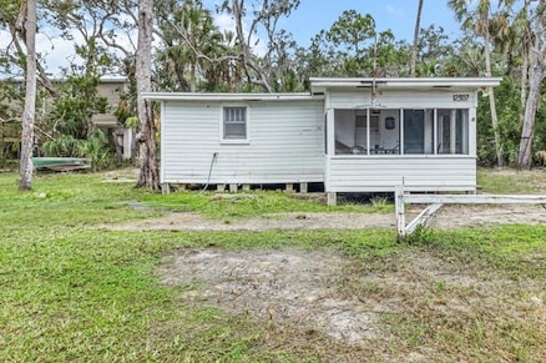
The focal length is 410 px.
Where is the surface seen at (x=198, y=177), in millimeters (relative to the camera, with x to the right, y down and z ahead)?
(-1849, -119, 10640)

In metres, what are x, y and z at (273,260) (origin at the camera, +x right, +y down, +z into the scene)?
(0.02, 0.88, 4.67)

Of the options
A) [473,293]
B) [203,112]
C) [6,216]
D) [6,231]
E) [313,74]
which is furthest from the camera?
[313,74]

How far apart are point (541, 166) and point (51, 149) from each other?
20.0 meters

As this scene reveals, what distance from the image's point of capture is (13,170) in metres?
17.5

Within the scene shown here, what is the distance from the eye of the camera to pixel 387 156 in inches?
342

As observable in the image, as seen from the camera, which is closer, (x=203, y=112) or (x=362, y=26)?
(x=203, y=112)

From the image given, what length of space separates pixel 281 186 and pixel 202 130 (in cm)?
248

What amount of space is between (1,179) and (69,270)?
12.0 m

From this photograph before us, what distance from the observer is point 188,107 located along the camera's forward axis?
34.2 ft

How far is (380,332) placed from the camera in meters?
2.85

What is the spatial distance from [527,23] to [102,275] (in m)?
19.2

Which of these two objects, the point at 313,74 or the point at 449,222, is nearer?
the point at 449,222

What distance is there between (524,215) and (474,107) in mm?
2662

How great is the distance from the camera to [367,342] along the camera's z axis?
273 centimetres

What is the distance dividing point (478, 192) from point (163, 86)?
54.7 feet

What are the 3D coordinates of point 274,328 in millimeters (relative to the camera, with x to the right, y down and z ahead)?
(26, 1042, 2986)

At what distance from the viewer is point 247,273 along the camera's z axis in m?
4.23

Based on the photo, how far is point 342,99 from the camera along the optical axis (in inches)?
342

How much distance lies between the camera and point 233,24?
19.6 m

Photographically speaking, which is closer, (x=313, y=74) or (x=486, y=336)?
(x=486, y=336)

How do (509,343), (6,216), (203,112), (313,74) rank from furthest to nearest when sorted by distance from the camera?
(313,74)
(203,112)
(6,216)
(509,343)

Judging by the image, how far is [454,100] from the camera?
8412mm
